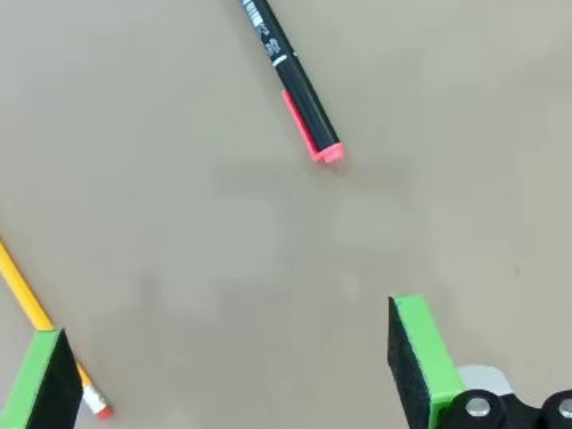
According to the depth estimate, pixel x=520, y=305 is 0.244 metres from the camera.
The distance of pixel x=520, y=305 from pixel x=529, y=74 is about 0.104 metres.
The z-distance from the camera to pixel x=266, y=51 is 0.250 metres.
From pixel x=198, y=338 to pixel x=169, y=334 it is 0.013 metres.
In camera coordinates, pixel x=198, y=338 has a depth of 0.251 metres.
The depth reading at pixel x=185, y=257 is 0.252 metres.
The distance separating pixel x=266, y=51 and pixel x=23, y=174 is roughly 0.130 metres.
